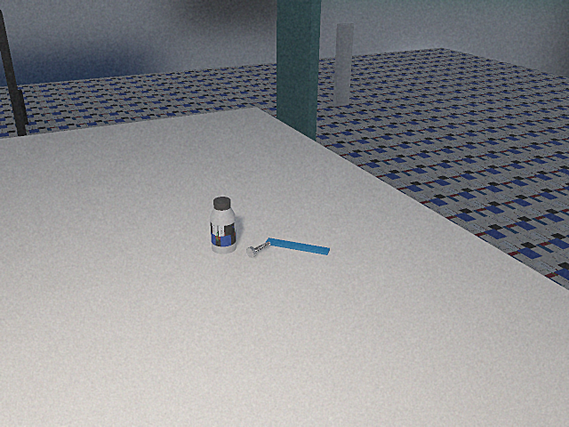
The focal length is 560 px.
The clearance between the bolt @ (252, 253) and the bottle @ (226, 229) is 2.7cm.
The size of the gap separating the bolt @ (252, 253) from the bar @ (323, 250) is 0.8cm.
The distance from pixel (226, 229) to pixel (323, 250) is 17.7cm.
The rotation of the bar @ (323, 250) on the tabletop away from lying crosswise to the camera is 18°.
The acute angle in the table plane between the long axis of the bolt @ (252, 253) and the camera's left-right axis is 46°.
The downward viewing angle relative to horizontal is 26°.
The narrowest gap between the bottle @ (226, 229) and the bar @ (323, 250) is 5.4cm.
